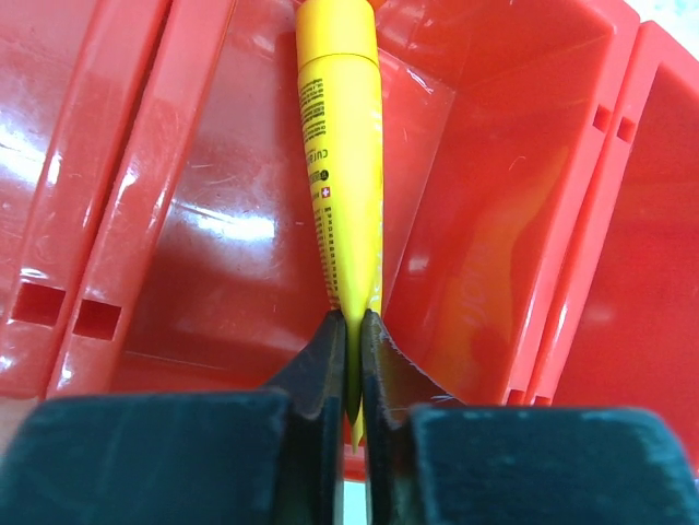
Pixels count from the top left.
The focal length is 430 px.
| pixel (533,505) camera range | 0.029 m. |
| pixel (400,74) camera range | 0.178 m. |
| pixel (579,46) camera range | 0.133 m. |
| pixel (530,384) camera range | 0.129 m. |
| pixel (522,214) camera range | 0.137 m. |
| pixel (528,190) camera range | 0.138 m. |
